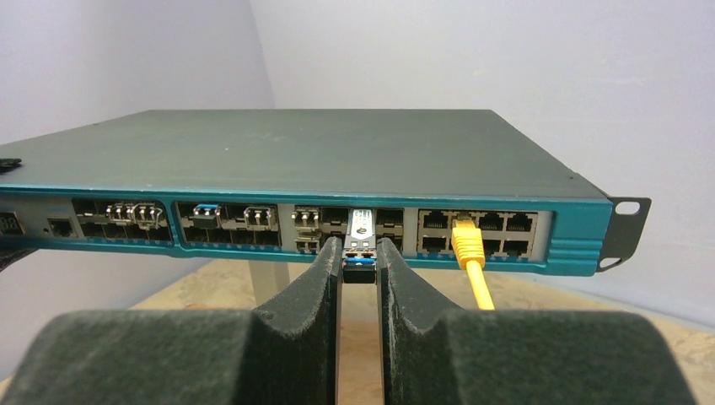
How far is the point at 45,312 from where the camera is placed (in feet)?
1.904

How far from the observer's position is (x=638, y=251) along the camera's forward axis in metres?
0.474

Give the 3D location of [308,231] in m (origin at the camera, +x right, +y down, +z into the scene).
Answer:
(-0.030, 0.013, 0.195)

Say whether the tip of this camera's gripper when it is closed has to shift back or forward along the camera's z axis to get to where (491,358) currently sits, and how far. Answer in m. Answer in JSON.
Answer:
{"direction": "back", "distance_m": 0.111}

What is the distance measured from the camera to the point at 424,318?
0.077 m

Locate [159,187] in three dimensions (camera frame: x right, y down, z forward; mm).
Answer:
(-113, -11, 201)

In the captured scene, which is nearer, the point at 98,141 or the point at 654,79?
the point at 98,141

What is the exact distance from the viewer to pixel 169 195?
7.75 inches

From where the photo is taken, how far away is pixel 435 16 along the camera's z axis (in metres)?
0.529

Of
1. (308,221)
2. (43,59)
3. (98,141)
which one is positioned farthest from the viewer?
(43,59)

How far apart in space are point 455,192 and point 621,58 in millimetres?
366

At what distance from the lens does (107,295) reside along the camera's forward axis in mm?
644

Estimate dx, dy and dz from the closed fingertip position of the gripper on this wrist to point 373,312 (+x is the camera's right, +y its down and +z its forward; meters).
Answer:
(0.016, 0.128, 0.392)

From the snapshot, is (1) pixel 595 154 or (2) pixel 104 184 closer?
(2) pixel 104 184

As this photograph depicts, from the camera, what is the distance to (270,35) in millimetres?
757

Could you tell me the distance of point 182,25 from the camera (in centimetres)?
66.4

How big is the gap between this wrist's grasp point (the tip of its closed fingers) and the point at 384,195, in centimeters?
5.0

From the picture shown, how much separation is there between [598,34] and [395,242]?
39.5 cm

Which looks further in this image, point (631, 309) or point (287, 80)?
point (287, 80)

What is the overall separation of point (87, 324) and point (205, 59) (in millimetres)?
786

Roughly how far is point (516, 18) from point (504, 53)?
0.139ft

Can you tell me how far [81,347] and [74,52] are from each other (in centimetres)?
71.1

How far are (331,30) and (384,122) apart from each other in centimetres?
37.6

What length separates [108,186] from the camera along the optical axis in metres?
0.204

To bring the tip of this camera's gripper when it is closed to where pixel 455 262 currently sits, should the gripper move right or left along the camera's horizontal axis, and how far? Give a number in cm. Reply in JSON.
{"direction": "right", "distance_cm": 5.0}

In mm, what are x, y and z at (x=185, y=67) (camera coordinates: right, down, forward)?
(-334, -263, 680)

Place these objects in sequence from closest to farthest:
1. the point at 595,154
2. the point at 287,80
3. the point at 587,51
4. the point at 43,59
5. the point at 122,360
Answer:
the point at 122,360, the point at 587,51, the point at 595,154, the point at 43,59, the point at 287,80
